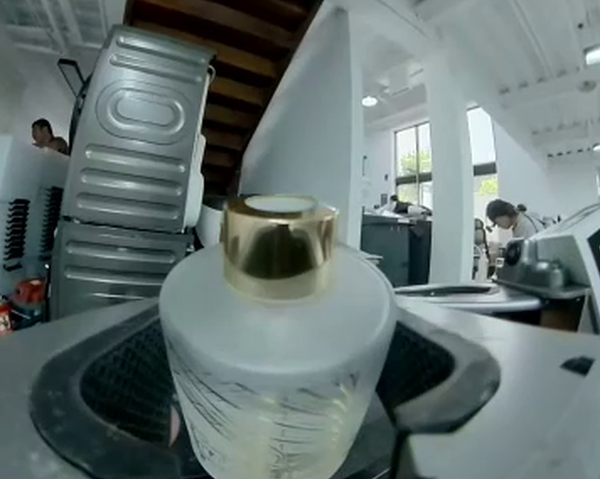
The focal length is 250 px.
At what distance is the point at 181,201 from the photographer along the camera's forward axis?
0.910 meters

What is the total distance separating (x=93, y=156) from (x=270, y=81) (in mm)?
1536

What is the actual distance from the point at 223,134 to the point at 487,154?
645.7 cm

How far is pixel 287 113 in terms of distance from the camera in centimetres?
187.4

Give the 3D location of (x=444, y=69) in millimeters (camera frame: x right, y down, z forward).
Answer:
(1134, -1194, 1527)

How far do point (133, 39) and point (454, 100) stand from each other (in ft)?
6.534

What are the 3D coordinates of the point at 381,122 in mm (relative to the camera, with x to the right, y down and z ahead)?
(2321, -3099, 6368)

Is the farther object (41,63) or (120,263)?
(41,63)

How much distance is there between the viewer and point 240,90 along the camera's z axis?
5.831 ft

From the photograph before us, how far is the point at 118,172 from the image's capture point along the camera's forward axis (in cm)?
76.1

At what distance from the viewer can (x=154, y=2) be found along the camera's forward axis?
958mm

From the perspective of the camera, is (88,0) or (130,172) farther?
(88,0)

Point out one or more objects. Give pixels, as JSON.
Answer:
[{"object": "bottle", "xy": [273, 365]}]

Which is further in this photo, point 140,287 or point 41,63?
point 41,63

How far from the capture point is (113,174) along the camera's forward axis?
0.752 m

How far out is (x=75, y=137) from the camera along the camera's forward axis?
0.649m

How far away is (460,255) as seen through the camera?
1.588 m

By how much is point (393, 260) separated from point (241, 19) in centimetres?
194.8
